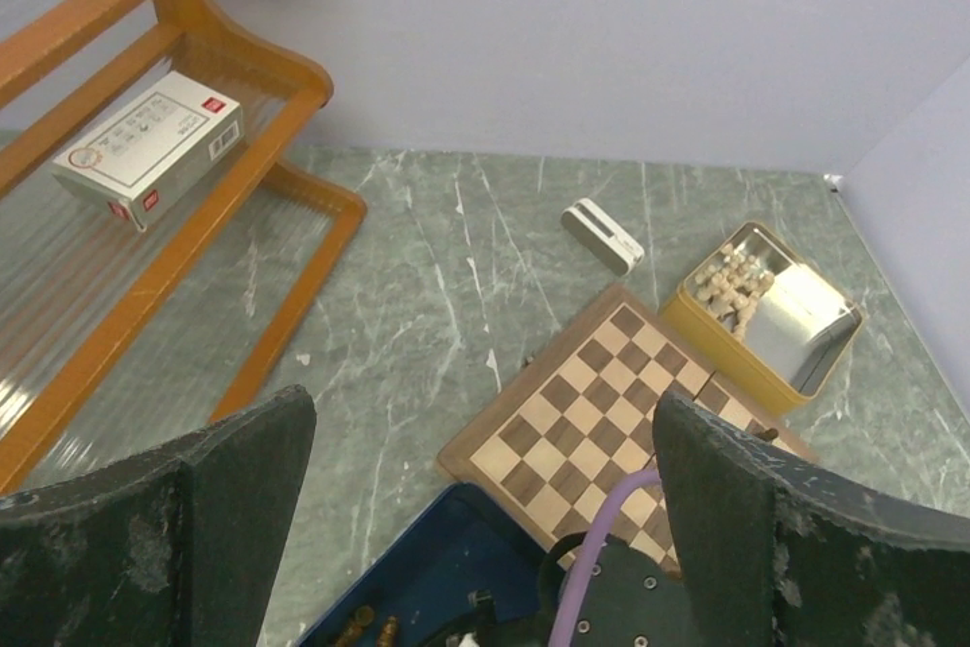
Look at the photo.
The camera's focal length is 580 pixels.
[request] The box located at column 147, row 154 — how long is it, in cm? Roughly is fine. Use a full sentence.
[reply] The span of the box located at column 147, row 154 along its longest direction is 11 centimeters.
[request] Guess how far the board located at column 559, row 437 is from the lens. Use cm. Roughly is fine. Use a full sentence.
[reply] The estimated depth of the board located at column 559, row 437 from the camera is 53 centimeters.
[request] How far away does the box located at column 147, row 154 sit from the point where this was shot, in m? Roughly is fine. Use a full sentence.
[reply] The z-distance from the camera to the box located at column 147, row 154 is 0.37 meters.
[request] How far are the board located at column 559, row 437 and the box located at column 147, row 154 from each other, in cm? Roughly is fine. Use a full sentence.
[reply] The straight-line distance between the board located at column 559, row 437 and the box located at column 147, row 154 is 39 centimeters.
